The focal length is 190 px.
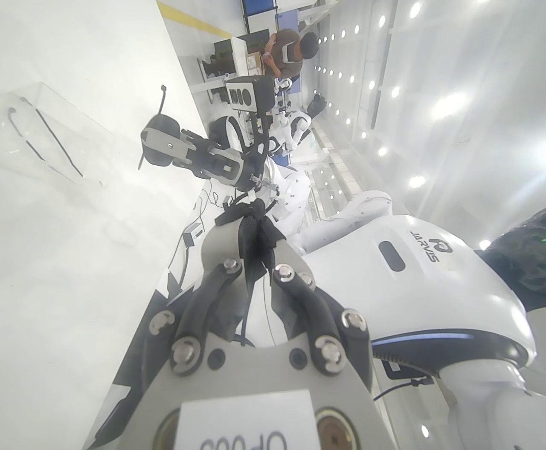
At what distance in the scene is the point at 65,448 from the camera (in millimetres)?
230

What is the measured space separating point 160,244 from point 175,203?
0.122 metres

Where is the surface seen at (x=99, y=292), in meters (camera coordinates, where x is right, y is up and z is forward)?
(-0.248, -0.105, 0.288)

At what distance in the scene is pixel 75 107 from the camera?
286mm

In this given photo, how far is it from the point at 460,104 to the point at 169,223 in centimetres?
451.7

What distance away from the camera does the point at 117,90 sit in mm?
366

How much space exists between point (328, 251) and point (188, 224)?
4.812 feet

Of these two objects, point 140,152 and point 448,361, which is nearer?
point 448,361

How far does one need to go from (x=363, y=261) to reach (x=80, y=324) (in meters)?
0.475

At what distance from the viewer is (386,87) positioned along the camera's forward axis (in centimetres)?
426.8

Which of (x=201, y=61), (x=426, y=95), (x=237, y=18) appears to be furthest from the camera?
(x=237, y=18)

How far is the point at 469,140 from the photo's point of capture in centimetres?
288.2

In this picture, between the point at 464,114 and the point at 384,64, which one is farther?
the point at 384,64

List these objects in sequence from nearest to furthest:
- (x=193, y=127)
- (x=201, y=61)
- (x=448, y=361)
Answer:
(x=448, y=361) → (x=193, y=127) → (x=201, y=61)

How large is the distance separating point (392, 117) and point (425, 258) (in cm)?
525.4

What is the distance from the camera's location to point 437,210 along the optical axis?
3532 mm

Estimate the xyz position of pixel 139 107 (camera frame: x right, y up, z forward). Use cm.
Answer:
(-27.1, 25.6, 41.9)

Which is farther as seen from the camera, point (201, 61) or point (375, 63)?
point (375, 63)

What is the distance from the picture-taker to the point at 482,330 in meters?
0.274

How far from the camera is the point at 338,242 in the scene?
18.49 inches

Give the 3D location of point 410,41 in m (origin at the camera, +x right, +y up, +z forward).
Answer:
(2.821, 3.460, 3.621)

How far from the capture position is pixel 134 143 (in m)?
0.391

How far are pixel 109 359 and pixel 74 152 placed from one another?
316mm
